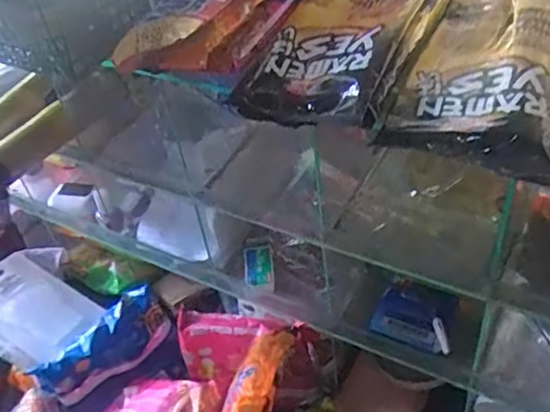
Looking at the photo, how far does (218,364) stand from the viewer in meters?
0.58

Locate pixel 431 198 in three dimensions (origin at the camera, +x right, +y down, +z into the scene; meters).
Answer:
(0.154, -0.007, 0.575)

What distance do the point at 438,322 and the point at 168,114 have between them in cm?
36.6

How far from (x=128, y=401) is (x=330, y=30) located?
0.39 meters

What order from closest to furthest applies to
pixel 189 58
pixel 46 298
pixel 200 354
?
pixel 189 58
pixel 200 354
pixel 46 298

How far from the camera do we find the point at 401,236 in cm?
61.9

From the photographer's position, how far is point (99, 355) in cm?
59.1

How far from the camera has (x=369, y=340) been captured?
536 millimetres

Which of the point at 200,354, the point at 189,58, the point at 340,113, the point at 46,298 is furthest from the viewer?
the point at 46,298

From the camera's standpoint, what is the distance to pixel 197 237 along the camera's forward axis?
596 mm

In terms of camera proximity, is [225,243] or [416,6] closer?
[416,6]

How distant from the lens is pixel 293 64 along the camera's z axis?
38.2cm

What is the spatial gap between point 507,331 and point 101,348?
0.39 meters

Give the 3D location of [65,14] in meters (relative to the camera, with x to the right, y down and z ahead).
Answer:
(-0.145, -0.133, 0.406)

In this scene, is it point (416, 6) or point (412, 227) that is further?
point (412, 227)

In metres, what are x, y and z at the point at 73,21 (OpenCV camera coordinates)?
(-0.143, -0.131, 0.415)

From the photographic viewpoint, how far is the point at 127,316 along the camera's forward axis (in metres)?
0.61

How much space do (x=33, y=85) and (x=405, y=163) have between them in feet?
1.22

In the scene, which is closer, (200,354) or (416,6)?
(416,6)

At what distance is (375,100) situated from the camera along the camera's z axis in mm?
343

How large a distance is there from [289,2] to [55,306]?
43.9cm

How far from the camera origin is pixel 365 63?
35.7cm

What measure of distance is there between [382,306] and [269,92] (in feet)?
0.87
